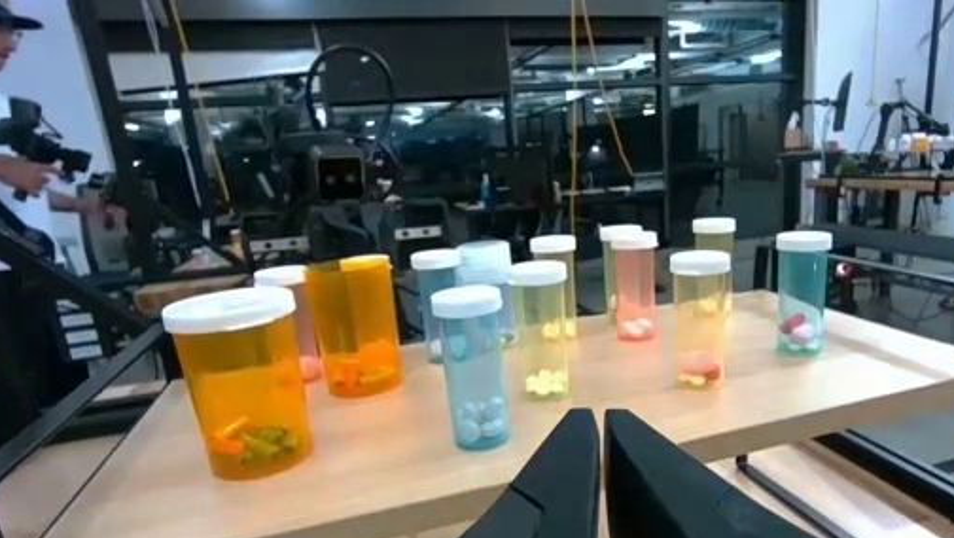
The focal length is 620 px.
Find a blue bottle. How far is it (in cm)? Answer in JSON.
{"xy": [466, 305], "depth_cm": 22.7}
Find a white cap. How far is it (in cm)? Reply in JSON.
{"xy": [239, 309], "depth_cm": 22.5}
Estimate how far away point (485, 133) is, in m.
4.64
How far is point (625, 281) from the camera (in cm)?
36.1
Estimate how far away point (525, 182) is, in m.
4.41
